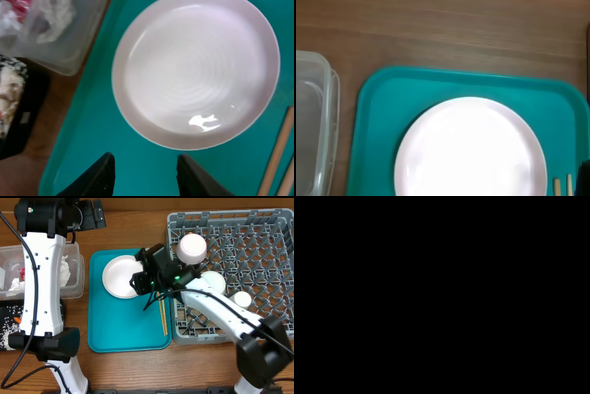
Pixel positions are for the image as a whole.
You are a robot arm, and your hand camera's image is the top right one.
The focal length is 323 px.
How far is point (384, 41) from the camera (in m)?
0.434
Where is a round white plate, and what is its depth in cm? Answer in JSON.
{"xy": [470, 166], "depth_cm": 40.3}
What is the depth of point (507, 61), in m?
0.443
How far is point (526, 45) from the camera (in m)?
0.450
